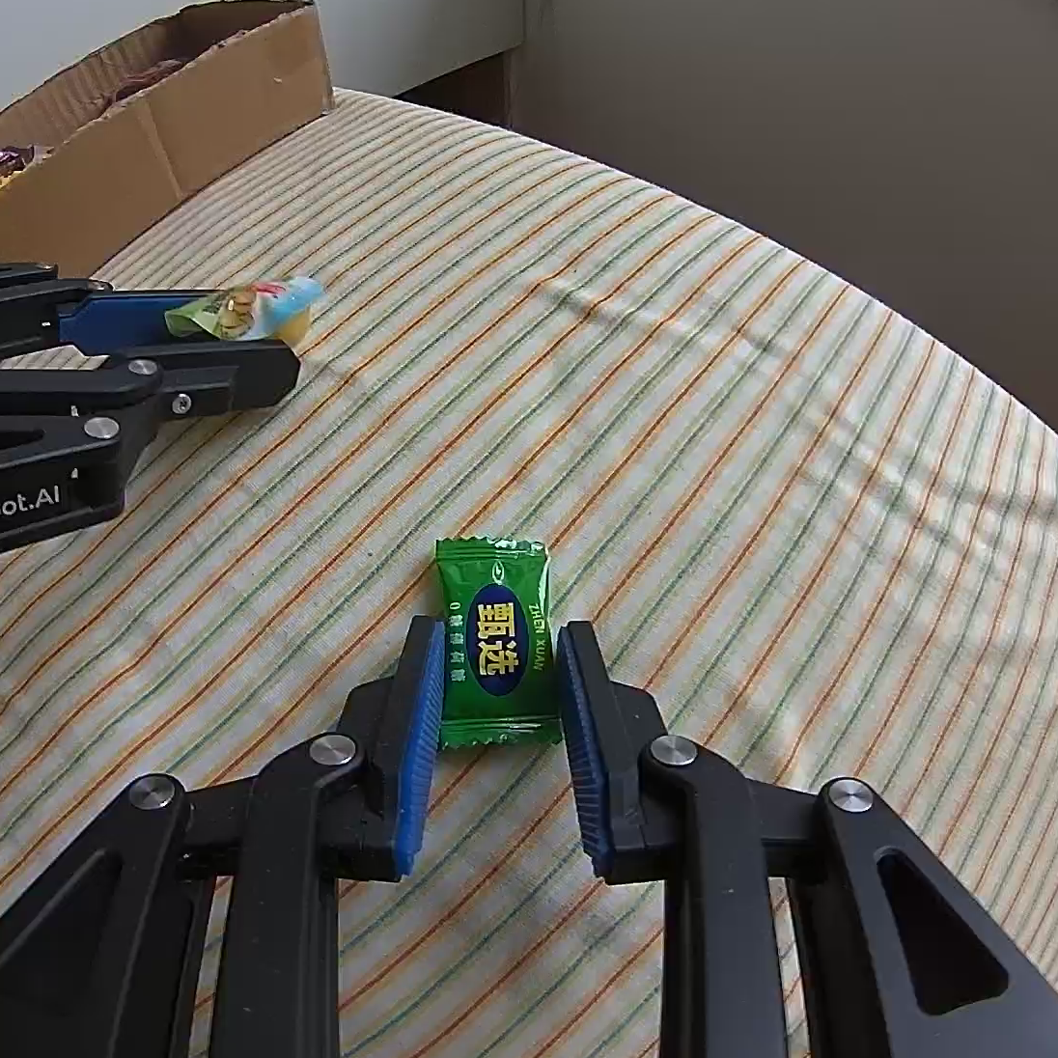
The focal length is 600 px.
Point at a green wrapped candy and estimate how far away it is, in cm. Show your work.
Pixel: (491, 592)
Endpoints: (491, 538), (501, 744)
Span in pixels = √((501 - 491)² + (744 - 538)²) = 206 px
Actual span ≈ 4.4 cm
Distance from the camera = focal length · actual span / span in pixels = 600 · 4.4 / 206 = 12.8 cm
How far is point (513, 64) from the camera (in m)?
0.632
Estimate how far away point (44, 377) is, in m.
0.092
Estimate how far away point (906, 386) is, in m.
0.156
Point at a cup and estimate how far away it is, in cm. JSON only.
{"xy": [245, 312], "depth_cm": 14.1}
